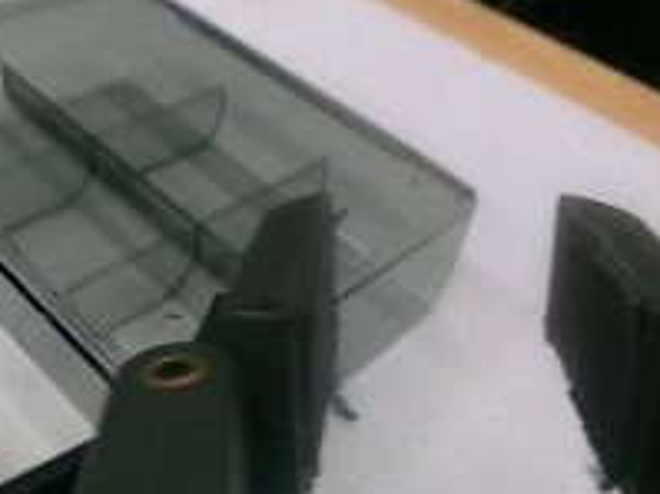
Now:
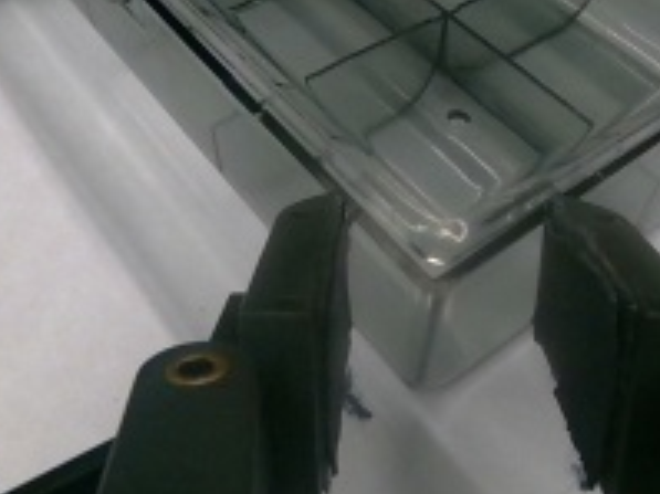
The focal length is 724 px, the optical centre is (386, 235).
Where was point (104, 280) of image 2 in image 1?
out of view
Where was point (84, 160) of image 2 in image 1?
out of view
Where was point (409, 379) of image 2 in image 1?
out of view
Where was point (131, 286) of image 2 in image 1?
out of view
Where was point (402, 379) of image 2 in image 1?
out of view
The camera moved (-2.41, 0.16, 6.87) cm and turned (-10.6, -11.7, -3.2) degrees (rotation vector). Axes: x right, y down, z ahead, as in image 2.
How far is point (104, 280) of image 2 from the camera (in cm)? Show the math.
In image 1: out of view, so can't triangulate
Depth ≈ 14.8 cm
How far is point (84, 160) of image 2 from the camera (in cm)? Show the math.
In image 1: out of view, so can't triangulate
Depth ≈ 16.6 cm
